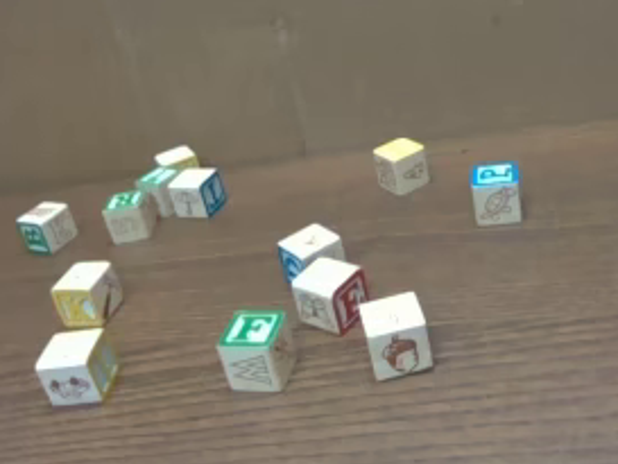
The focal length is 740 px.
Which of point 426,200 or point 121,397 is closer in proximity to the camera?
point 121,397

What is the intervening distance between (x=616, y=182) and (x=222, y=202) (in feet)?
0.98

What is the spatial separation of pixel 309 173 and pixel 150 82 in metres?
0.17

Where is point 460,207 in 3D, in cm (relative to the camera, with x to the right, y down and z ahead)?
(10.8, -1.8, 51.7)

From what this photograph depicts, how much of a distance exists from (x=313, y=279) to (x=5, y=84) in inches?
16.81

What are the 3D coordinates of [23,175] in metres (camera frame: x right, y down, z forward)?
(-0.286, -0.058, 0.746)

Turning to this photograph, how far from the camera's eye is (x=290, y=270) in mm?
466

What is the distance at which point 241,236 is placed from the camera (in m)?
0.55

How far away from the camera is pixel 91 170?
0.72m

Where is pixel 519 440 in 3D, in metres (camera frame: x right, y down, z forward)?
(0.094, 0.092, 0.328)

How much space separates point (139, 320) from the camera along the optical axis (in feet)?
1.59

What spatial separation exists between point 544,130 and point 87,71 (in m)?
0.41

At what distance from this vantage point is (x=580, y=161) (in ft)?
1.76

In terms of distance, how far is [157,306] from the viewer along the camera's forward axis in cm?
49.2

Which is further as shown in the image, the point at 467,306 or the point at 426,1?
the point at 426,1

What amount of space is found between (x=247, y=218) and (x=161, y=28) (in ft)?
0.62

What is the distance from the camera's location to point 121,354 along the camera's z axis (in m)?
0.46

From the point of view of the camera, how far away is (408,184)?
551mm

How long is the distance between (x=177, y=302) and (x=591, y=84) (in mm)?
366

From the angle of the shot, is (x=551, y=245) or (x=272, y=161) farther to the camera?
(x=272, y=161)

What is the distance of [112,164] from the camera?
712 millimetres

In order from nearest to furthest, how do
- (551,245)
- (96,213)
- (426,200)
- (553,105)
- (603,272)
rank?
(603,272)
(551,245)
(426,200)
(553,105)
(96,213)

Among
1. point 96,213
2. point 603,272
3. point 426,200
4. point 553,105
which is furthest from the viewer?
point 96,213
